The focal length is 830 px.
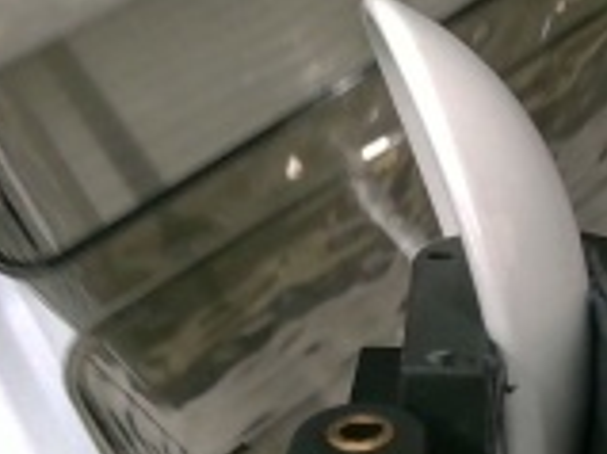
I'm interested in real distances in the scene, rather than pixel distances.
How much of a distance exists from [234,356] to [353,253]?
37mm

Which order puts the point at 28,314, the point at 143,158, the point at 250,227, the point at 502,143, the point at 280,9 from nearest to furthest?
the point at 502,143 → the point at 250,227 → the point at 28,314 → the point at 143,158 → the point at 280,9

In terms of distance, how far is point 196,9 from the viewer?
309 mm

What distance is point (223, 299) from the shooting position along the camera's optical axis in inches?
6.92

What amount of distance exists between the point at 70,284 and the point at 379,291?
0.08 metres

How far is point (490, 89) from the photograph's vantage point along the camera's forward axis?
0.10m

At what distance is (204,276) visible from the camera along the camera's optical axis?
0.17m

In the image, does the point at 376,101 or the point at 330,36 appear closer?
the point at 376,101

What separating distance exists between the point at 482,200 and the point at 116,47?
24.2 cm

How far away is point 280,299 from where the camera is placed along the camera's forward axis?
19.2 cm

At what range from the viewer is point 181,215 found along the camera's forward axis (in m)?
0.17

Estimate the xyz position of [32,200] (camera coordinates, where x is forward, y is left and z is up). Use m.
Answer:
(0.276, 0.082, 0.008)

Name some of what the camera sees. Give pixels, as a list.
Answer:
- spoon (490, 215)

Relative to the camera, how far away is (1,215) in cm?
18.9

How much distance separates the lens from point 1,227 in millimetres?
184

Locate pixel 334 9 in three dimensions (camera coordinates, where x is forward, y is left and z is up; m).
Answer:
(0.296, -0.012, 0.077)

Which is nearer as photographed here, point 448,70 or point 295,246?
point 448,70

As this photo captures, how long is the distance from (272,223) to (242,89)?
0.391ft
